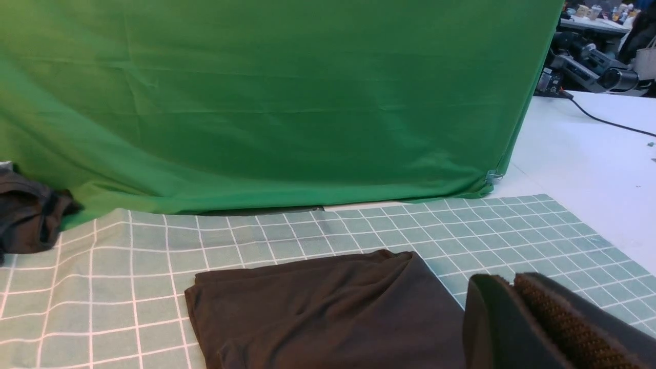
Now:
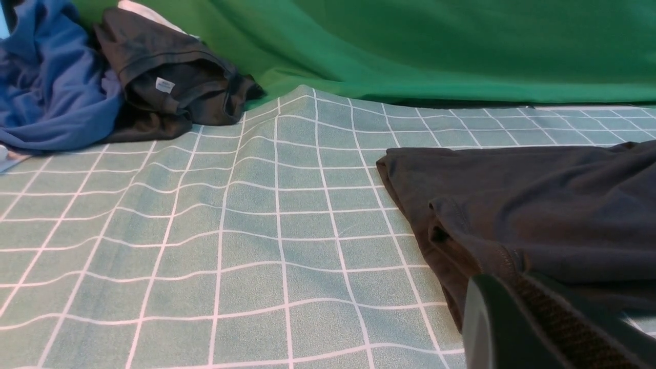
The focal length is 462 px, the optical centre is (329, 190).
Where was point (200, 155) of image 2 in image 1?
[13, 296]
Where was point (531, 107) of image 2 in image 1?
[321, 209]
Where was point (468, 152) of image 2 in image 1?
[263, 271]
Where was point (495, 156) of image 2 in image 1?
[283, 273]
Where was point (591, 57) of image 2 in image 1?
[365, 168]
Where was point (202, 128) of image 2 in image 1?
[15, 259]
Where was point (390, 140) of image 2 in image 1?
[200, 259]
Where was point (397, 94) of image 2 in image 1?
[210, 205]
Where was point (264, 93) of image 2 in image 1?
[82, 207]
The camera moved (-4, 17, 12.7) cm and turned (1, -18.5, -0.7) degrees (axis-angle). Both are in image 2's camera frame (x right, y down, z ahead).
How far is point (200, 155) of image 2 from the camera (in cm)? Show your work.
In image 1: (13, 296)
Lens distortion: small
Corrected for the turn = (13, 296) rotated by (-1, 18.5, 0.7) degrees = (196, 286)
Parallax in y = 286 - 155 = 131 px
Pixels from centre = 286 - 190 = 96 px
Depth = (focal length * move down - pixels from centre * move ahead) / parallax = (462 * 17 - 96 * 12.7) / 131 = (7854 - 1219.2) / 131 = 6634.8 / 131 = 50.6 cm
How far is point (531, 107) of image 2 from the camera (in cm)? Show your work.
In image 1: (321, 209)
Lens distortion: small
Corrected for the turn = (321, 209) rotated by (-1, 18.5, 0.7) degrees = (474, 219)
Parallax in y = 219 - 107 = 112 px
Pixels from centre = 219 - 190 = 29 px
Depth = (focal length * move down - pixels from centre * move ahead) / parallax = (462 * 17 - 29 * 12.7) / 112 = (7854 - 368.3) / 112 = 7485.7 / 112 = 66.8 cm
